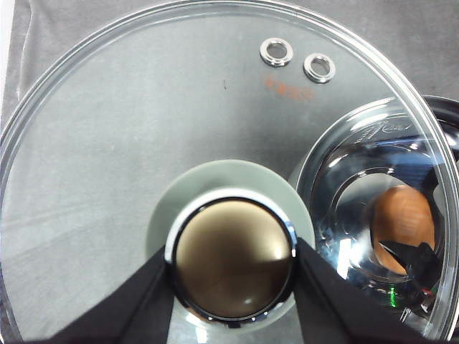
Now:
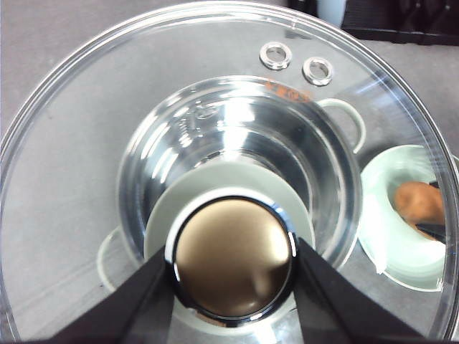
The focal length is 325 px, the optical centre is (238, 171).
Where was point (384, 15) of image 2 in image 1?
out of view
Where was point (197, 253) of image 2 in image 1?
moved
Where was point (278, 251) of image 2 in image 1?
moved
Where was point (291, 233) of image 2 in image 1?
moved
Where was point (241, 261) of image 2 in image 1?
moved
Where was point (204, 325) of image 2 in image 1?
moved
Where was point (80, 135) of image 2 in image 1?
[248, 111]
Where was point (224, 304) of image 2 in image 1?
moved
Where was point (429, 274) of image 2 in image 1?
out of view
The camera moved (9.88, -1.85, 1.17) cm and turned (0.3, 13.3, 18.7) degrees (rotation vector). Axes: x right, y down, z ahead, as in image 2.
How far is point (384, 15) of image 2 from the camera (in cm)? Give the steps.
Same point in image 1: out of view, so can't triangulate
Estimated depth ≈ 54.3 cm
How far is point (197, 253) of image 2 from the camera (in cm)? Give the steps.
Same point in image 1: it moved, so can't triangulate
Estimated depth ≈ 10.4 cm
